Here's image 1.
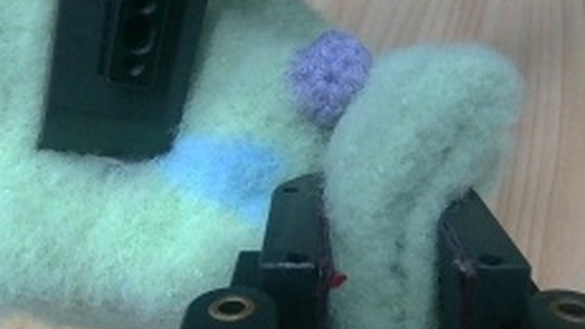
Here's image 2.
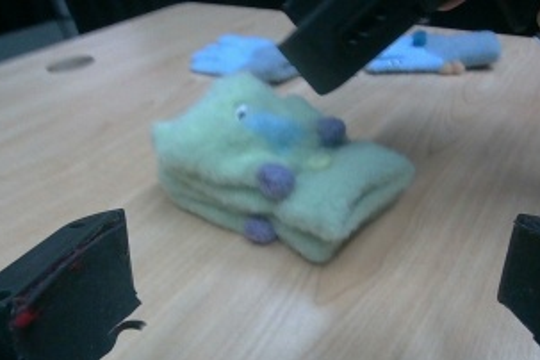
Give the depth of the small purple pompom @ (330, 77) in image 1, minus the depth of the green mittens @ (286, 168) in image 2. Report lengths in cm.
-7.5 centimeters.
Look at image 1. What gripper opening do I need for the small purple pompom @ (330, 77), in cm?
1.2 centimeters.
